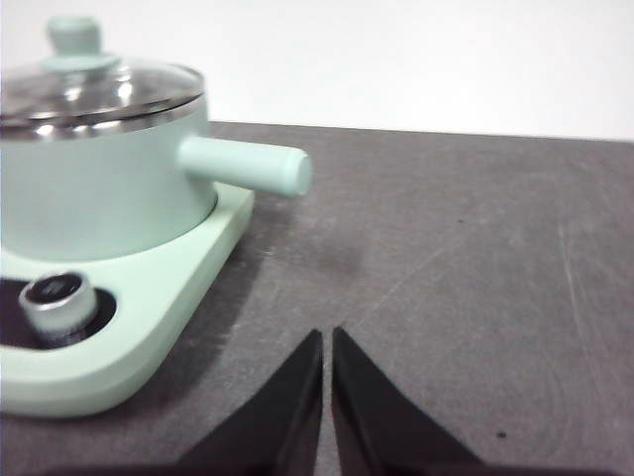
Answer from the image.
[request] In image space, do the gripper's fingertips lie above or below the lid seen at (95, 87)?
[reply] below
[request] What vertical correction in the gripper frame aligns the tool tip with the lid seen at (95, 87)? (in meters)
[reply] up by 0.058
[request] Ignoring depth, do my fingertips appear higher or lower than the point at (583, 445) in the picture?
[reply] higher
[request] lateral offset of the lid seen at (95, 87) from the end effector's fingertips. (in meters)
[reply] left by 0.138
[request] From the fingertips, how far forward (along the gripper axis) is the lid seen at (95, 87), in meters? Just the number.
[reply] 0.179
